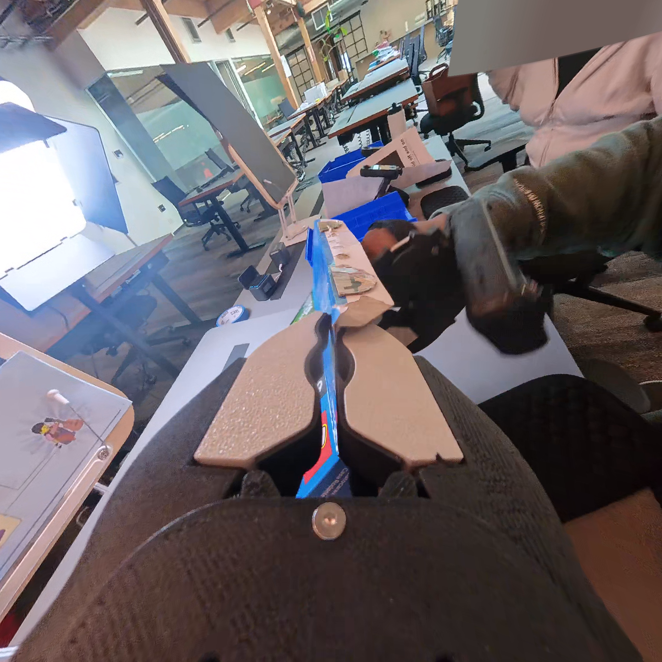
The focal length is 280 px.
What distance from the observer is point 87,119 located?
4441 mm

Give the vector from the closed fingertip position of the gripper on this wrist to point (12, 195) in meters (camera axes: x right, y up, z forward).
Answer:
(-0.485, 0.198, 0.279)

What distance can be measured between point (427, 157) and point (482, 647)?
123.5 cm

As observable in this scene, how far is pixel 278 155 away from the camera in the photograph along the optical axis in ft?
3.625

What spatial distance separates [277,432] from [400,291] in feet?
0.511

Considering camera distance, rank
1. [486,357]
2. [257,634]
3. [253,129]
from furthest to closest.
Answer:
[253,129]
[486,357]
[257,634]

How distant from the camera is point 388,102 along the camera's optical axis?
2295 mm

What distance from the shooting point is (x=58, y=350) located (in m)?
1.387

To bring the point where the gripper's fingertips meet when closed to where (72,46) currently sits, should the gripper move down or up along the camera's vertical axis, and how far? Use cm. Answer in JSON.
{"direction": "up", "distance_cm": 417.1}

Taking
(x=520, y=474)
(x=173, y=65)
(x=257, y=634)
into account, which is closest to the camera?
(x=257, y=634)

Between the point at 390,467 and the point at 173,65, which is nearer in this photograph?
the point at 390,467

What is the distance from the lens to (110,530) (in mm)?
52

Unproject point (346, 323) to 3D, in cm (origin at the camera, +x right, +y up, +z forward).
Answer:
(0.6, 0.3, 11.3)

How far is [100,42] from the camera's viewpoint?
4283 mm

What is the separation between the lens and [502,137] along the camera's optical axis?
9.545 ft

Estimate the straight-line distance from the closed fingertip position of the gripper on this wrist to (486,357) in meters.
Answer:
0.346

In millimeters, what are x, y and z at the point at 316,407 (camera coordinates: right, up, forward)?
(-4, -21, 77)

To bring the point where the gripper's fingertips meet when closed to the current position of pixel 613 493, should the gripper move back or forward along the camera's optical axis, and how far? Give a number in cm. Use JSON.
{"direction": "forward", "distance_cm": 10.3}

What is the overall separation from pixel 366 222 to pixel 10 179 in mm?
735

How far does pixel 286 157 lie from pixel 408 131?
465.4 centimetres

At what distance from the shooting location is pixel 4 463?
0.273 meters

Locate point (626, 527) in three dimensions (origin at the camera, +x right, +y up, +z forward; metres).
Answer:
(0.256, -0.171, 0.241)

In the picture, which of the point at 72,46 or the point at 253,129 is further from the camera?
the point at 72,46

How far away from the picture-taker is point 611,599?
8.60 inches

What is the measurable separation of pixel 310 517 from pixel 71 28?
6693mm

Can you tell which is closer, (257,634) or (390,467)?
(257,634)
